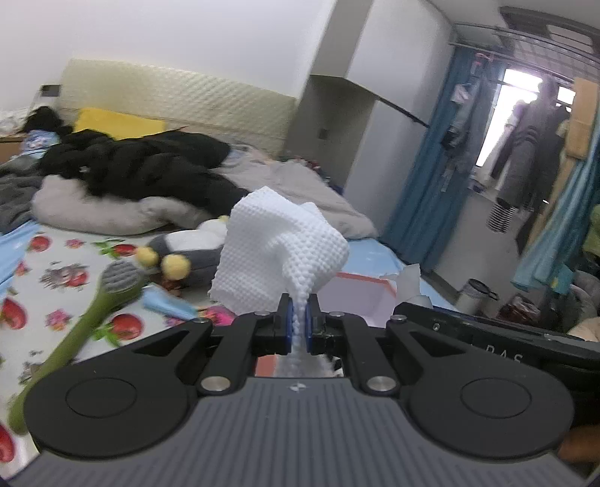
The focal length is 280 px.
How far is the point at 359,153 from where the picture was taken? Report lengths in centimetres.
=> 211.9 cm.
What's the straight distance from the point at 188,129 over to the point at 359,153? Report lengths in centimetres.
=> 131.9 cm.
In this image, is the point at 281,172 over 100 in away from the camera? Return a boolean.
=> False
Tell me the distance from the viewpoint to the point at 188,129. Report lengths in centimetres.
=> 181.6 cm.
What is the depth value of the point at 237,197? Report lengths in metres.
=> 0.792 m.
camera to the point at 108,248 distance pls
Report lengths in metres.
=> 0.601 m.
